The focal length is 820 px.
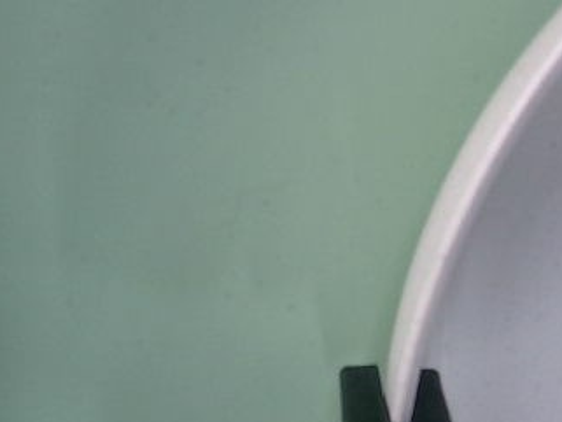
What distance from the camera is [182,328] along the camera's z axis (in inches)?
6.15

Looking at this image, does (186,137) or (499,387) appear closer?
(186,137)

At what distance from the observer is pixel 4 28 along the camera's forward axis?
0.13m

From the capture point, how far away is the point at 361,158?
162 mm

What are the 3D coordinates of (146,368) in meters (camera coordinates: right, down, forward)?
(-0.025, 0.030, 0.155)

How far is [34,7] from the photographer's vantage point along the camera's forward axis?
13.2 cm

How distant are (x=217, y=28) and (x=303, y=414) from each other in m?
0.08

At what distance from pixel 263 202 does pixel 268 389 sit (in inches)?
1.57

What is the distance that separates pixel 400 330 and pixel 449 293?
0.095 feet

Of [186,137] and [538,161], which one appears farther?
[538,161]

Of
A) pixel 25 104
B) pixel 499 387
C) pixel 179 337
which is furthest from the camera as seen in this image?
pixel 499 387

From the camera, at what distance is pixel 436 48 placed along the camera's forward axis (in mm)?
162

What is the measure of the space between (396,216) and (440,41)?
3.7 cm

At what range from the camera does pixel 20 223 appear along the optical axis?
5.53 inches

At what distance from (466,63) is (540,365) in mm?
73

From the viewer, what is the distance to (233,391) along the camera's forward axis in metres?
0.16

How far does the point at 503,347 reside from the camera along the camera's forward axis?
0.18m

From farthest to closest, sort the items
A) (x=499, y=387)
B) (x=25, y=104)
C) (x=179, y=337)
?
(x=499, y=387)
(x=179, y=337)
(x=25, y=104)

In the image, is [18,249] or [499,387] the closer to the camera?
[18,249]

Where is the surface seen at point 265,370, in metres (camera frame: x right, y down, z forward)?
(-0.003, 0.032, 0.166)

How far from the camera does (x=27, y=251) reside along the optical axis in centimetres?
14.2

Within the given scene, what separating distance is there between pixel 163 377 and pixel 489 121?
79 millimetres

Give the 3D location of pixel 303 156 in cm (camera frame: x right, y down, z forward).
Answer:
(0.4, -1.0, 15.7)
